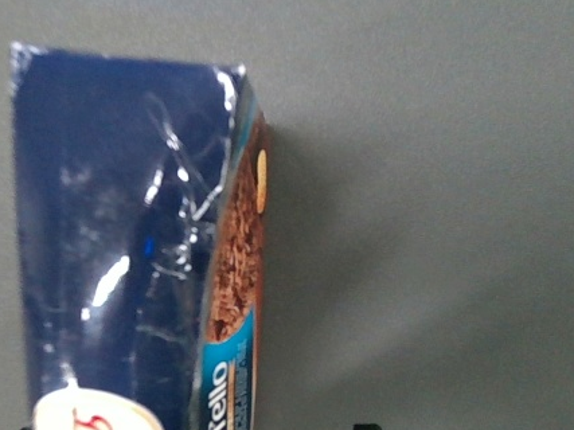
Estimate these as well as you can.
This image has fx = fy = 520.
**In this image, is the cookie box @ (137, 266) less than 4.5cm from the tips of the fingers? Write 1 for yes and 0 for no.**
0

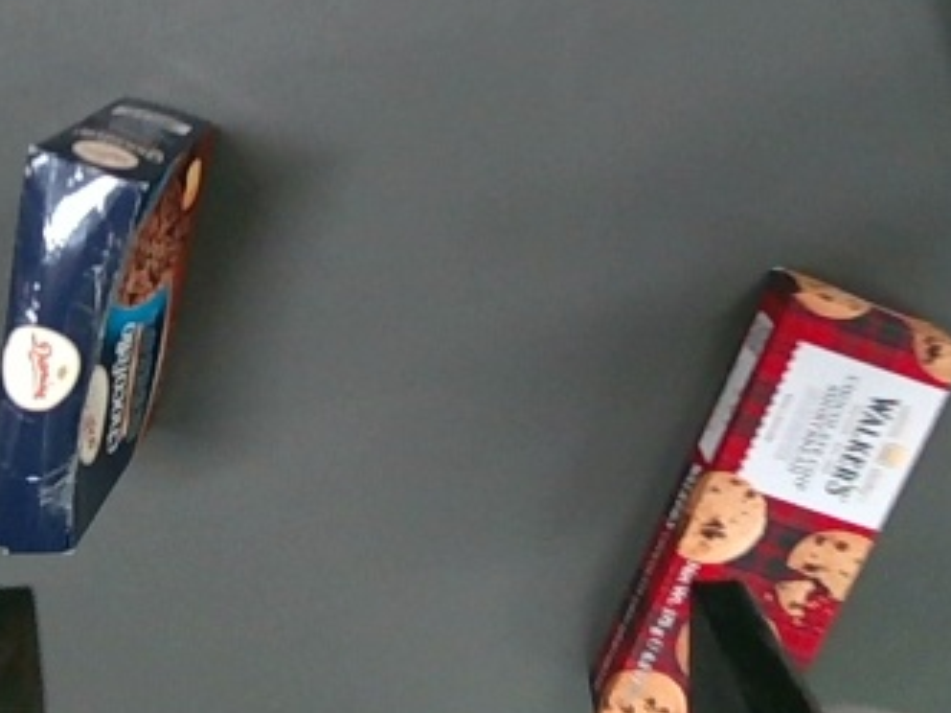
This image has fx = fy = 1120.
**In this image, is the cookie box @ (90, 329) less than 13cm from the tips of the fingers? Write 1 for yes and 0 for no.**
0

